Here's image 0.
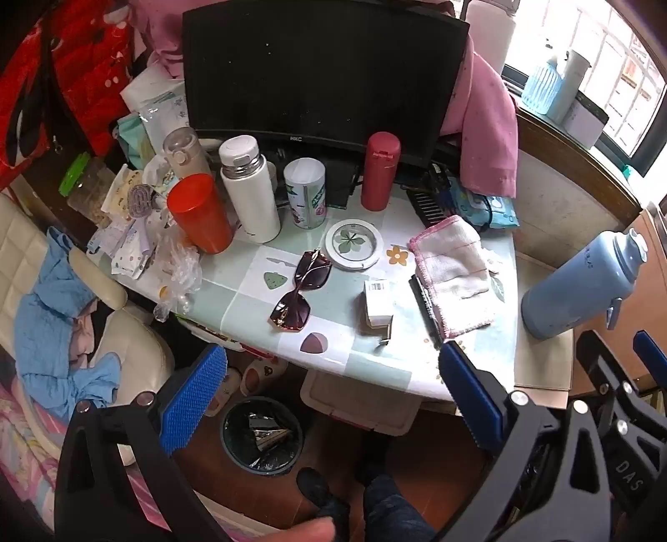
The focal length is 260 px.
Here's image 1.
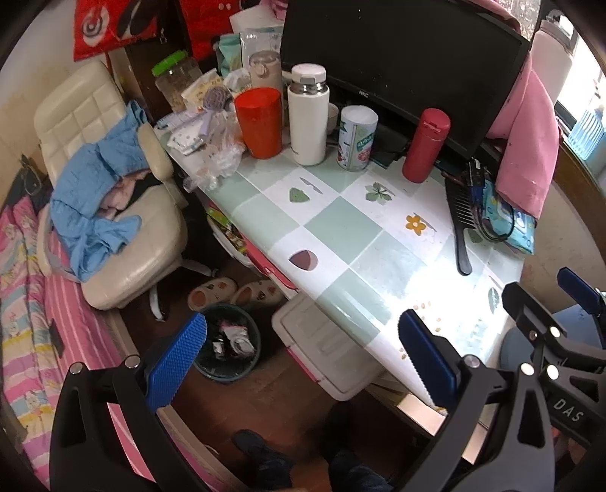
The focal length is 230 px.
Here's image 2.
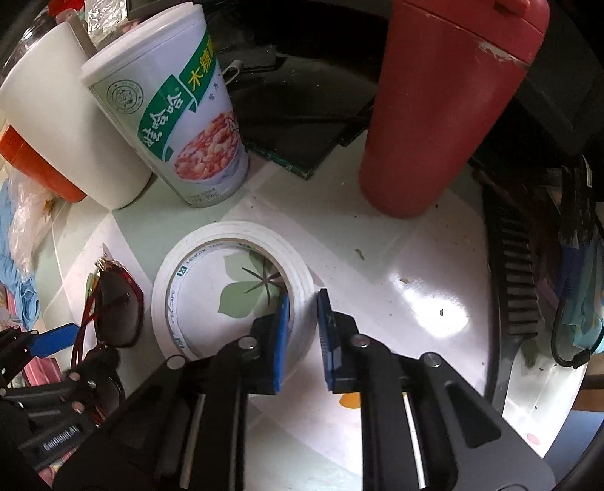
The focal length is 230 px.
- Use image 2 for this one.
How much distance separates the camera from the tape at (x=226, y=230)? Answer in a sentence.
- The depth of the tape at (x=226, y=230) is 5.3 in.
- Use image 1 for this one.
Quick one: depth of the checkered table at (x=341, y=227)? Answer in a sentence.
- Along the camera's viewing axis, the checkered table at (x=341, y=227) is 15.2 in out.
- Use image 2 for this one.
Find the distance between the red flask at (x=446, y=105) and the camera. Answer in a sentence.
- The estimated depth of the red flask at (x=446, y=105) from the camera is 2.4 in.
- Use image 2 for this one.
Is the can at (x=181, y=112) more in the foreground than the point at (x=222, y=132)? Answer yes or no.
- yes
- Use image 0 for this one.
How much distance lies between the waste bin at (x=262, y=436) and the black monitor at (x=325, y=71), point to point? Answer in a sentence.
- The direct distance between the waste bin at (x=262, y=436) and the black monitor at (x=325, y=71) works out to 41.7 in.
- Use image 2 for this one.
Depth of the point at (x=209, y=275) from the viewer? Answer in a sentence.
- The range from the camera to the point at (x=209, y=275) is 5.4 in.
